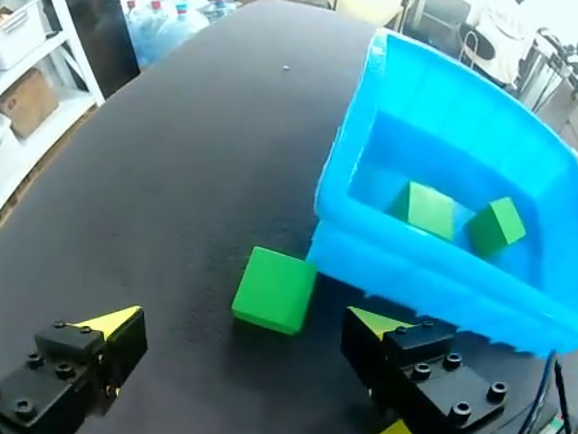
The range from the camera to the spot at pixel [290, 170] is 18 cm.
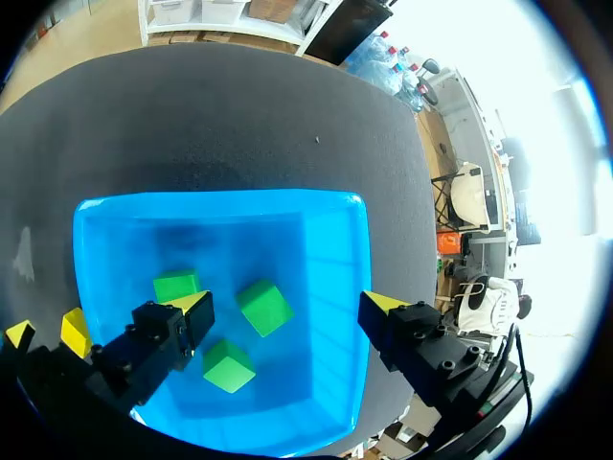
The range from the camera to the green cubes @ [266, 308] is 13 cm.
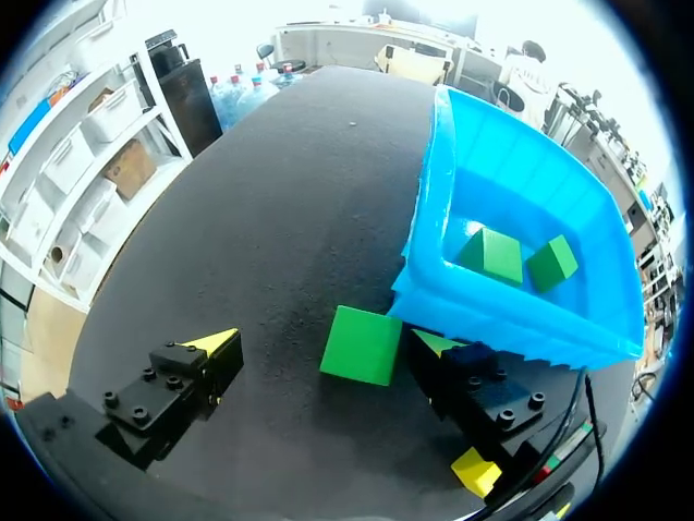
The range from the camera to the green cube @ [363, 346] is 9 cm.
